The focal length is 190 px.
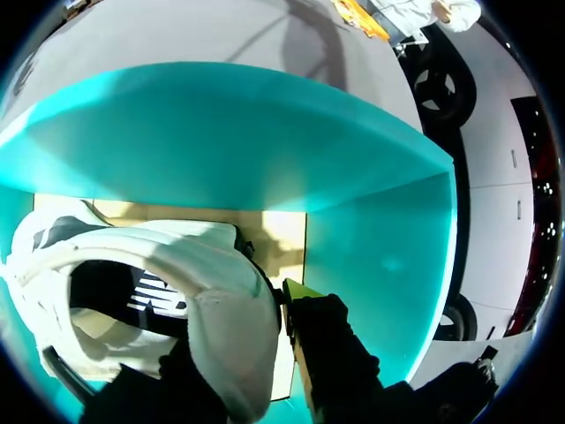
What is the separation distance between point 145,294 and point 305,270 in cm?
13.8

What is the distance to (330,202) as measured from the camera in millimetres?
121

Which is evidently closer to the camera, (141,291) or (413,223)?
(413,223)

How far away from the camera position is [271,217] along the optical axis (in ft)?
0.549

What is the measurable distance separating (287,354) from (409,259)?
180 mm

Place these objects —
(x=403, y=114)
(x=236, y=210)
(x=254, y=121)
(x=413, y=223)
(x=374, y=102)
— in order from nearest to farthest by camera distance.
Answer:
1. (x=254, y=121)
2. (x=413, y=223)
3. (x=236, y=210)
4. (x=374, y=102)
5. (x=403, y=114)

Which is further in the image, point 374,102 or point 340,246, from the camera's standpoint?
point 374,102

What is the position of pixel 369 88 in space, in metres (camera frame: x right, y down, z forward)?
(0.151, -0.194, 0.224)

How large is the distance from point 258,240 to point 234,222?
0.027 metres

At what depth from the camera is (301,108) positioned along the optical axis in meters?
0.031

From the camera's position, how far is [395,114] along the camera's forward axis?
23.9cm

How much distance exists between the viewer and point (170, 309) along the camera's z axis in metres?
0.091

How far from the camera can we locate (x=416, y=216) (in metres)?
0.065

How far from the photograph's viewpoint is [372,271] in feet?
0.292

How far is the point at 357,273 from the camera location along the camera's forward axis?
101mm

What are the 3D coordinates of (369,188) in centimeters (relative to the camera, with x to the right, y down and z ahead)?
(4.6, -1.1, 8.3)

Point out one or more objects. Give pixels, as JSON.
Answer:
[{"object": "white shoe", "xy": [177, 266]}]

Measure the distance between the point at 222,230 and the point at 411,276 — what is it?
0.420ft
